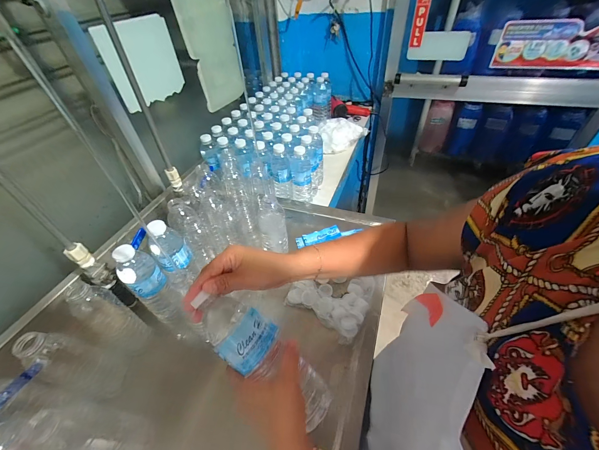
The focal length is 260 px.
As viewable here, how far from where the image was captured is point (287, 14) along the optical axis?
3.447ft

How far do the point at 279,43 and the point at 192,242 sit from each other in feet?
3.528

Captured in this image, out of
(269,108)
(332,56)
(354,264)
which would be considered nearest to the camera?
(354,264)

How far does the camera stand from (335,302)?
54.3 centimetres

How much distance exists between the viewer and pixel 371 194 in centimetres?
177.2

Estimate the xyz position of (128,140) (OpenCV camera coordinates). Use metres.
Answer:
(-0.427, -0.210, 0.643)

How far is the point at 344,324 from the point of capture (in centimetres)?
51.4

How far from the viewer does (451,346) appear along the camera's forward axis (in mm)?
248

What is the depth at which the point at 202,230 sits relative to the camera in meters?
0.505

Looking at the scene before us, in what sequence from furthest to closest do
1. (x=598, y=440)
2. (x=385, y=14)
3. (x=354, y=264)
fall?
1. (x=385, y=14)
2. (x=354, y=264)
3. (x=598, y=440)

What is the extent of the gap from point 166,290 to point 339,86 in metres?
1.306

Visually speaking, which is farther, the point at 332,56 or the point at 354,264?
the point at 332,56

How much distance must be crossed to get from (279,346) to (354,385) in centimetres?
23.0

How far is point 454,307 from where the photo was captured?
26.4 cm

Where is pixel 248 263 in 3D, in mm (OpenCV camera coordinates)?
(-64, 48, 325)

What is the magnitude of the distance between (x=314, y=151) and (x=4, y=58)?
759 millimetres

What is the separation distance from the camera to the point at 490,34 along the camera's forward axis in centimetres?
161.7

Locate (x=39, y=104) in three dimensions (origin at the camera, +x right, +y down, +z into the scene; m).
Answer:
(-0.670, -0.310, 0.664)

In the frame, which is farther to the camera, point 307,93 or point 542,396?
point 307,93

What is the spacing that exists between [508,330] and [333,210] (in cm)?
56.9

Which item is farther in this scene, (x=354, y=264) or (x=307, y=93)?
(x=307, y=93)

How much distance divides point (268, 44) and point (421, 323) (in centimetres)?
127.6

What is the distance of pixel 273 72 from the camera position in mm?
1204
